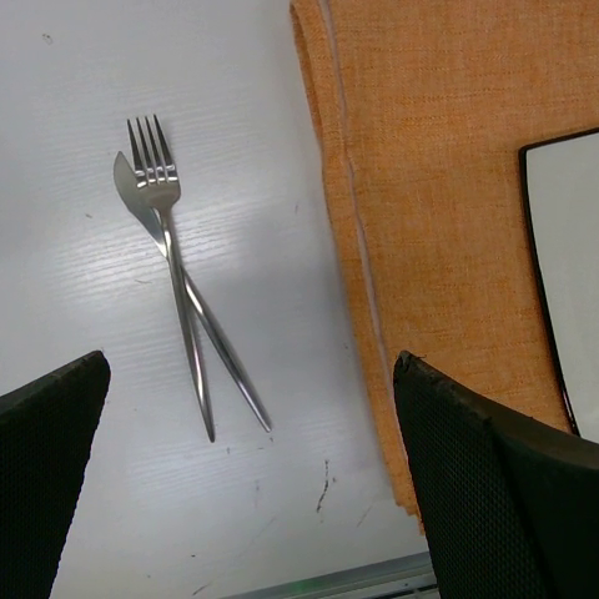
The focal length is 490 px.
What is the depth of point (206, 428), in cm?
34.9
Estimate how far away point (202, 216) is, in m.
0.329
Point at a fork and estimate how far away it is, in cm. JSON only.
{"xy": [155, 167], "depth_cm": 32.2}
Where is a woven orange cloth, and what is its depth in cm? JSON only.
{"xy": [429, 92], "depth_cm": 30.9}
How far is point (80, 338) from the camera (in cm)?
33.8
